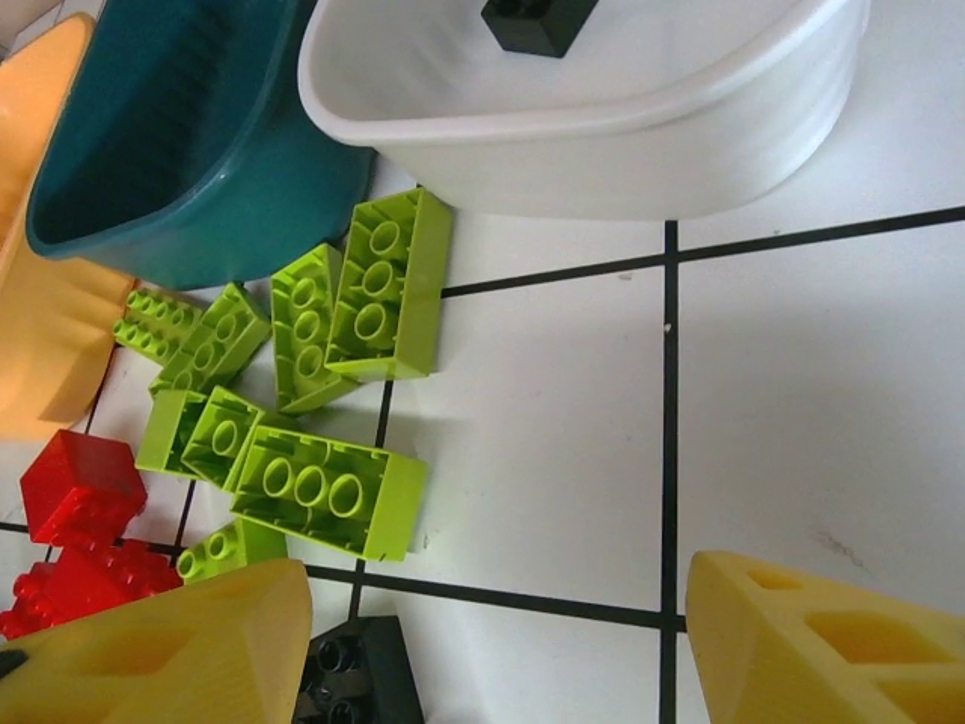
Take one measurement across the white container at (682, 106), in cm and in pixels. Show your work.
Physical size: about 14.6 cm
Edge pixels: (306, 109), (840, 109)
Size in the image = 840 - 306 = 534 px
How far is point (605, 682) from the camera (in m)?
0.148
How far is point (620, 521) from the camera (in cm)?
15.9
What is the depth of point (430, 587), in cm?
18.0
